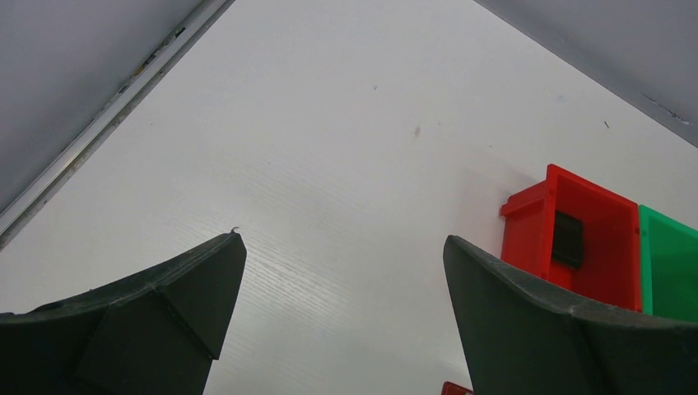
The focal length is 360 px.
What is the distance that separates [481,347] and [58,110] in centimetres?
40.1

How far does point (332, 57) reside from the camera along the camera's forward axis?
0.434 metres

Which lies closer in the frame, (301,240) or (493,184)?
(301,240)

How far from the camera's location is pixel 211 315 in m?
0.117

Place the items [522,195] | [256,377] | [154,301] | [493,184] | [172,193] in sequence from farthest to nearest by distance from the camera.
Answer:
[493,184] → [522,195] → [172,193] → [256,377] → [154,301]

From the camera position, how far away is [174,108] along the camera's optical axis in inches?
14.11

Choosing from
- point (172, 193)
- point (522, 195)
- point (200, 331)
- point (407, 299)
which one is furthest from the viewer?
point (522, 195)

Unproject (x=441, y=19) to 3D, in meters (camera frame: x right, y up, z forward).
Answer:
(0.126, 0.262, 0.509)

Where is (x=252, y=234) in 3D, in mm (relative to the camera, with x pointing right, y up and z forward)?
(-97, -31, 342)

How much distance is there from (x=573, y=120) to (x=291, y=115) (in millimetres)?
412

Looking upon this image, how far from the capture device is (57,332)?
5.7 centimetres

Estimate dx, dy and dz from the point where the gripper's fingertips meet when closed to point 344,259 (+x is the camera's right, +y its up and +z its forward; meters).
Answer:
(-0.005, -0.042, 0.210)

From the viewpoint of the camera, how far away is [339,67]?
0.432 metres

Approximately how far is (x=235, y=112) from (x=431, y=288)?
0.912 ft

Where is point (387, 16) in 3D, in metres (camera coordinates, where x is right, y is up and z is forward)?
(0.045, 0.250, 0.481)

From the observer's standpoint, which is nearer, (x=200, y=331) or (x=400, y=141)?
(x=200, y=331)

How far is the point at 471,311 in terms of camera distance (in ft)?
0.372

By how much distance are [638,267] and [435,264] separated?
0.673ft

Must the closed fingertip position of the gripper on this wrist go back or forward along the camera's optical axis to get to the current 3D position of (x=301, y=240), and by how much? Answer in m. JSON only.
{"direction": "forward", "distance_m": 0.204}

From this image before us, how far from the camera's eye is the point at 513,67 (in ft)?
1.705

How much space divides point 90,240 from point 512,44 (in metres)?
0.587

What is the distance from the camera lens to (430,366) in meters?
0.349

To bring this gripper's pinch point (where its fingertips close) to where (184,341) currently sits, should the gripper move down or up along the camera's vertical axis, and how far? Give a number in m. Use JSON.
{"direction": "down", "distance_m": 0.023}

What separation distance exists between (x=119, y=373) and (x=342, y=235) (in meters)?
0.296

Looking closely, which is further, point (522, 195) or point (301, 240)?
point (522, 195)

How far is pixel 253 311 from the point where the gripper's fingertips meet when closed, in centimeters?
20.8

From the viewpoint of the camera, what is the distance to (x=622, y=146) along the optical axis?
1.749ft
